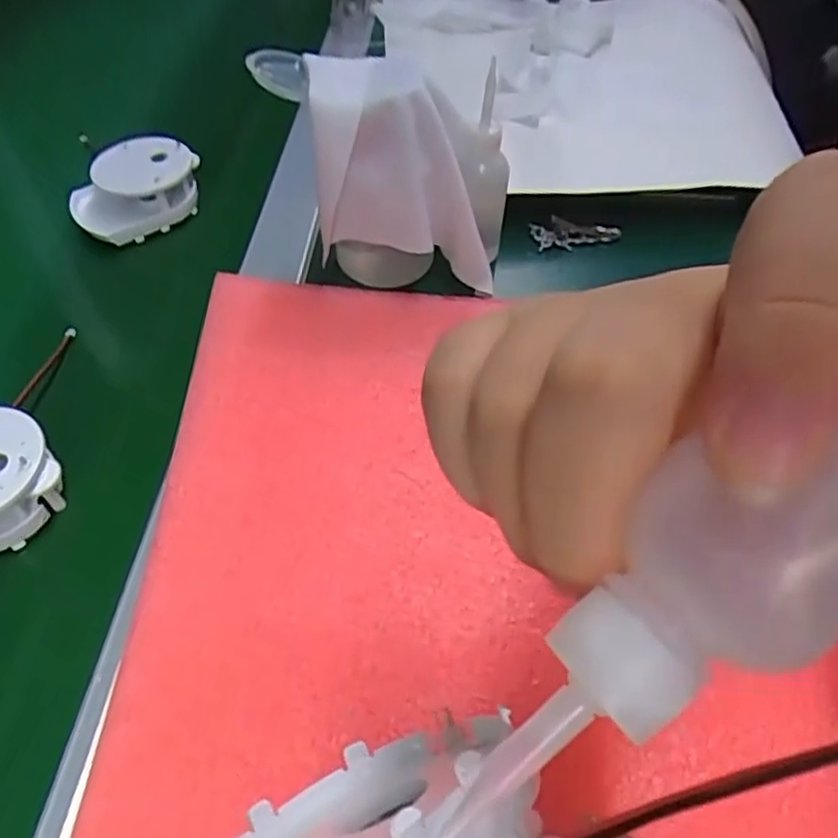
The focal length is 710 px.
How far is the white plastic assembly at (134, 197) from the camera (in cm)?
46.5
